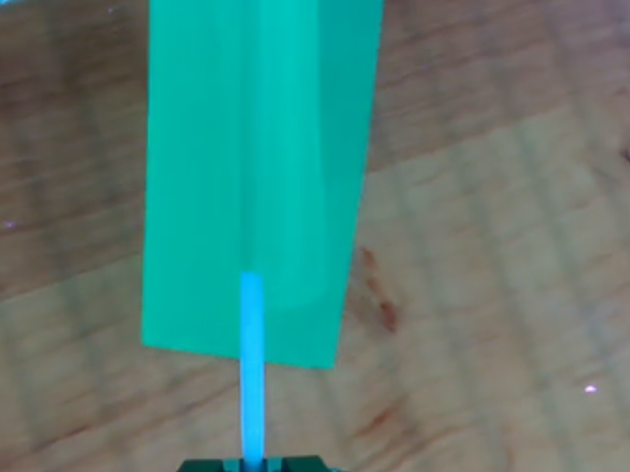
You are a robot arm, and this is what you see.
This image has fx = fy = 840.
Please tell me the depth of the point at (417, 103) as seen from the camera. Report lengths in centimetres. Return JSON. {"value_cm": 51.1}
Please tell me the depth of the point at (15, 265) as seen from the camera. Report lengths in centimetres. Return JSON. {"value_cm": 47.4}
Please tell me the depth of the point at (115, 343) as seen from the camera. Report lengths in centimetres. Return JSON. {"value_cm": 47.5}
